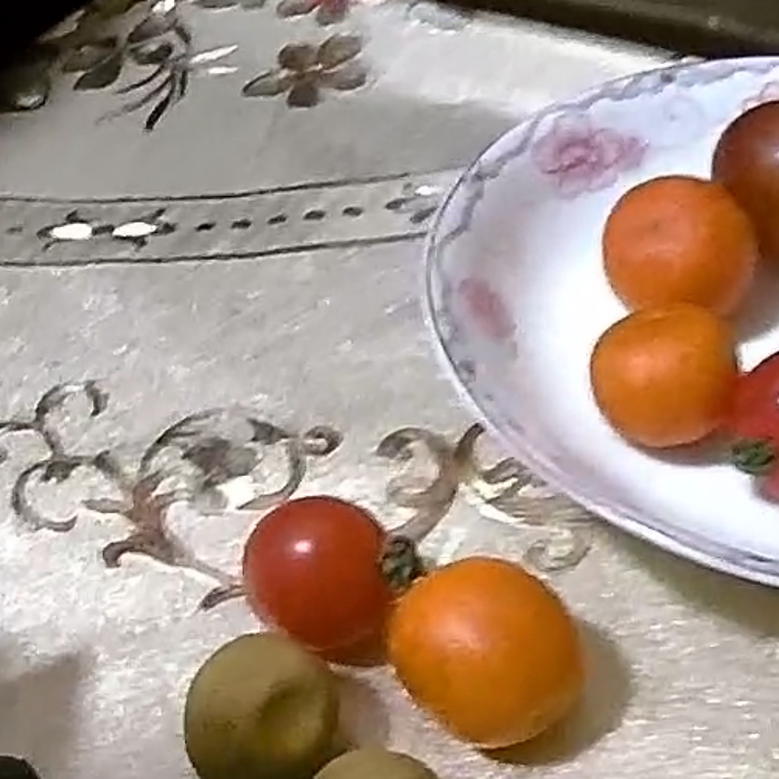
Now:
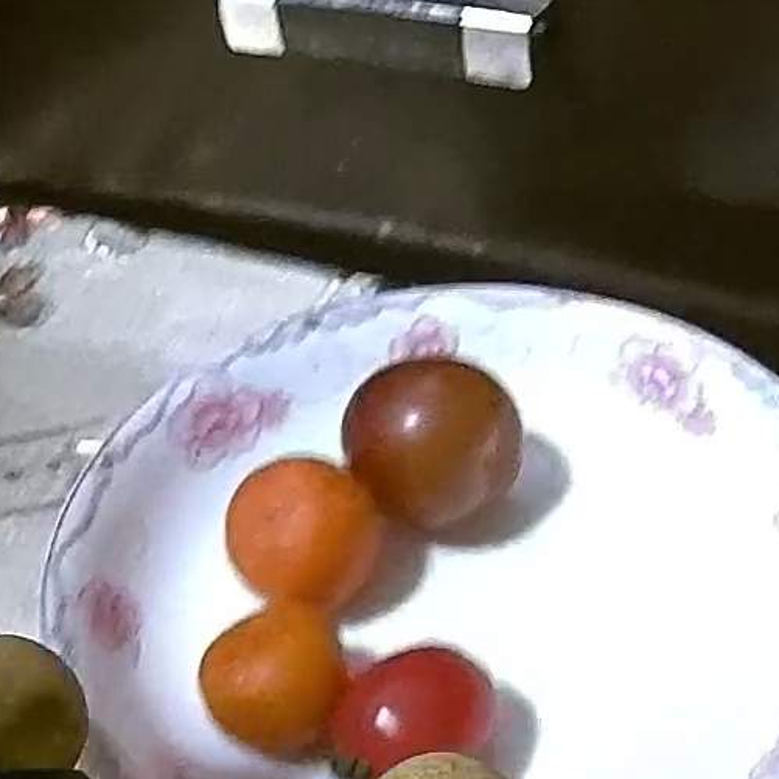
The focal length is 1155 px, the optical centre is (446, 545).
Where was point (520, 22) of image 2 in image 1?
out of view
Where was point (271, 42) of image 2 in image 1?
out of view
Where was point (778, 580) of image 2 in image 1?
out of view
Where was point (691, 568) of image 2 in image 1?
out of view
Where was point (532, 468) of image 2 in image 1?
out of view
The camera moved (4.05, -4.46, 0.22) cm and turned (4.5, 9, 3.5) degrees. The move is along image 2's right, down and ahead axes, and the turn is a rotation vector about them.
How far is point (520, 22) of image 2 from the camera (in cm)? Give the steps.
Same point in image 1: out of view, so can't triangulate
Estimated depth ≈ 26.2 cm
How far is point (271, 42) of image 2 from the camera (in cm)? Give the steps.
Same point in image 1: out of view, so can't triangulate
Estimated depth ≈ 29.1 cm
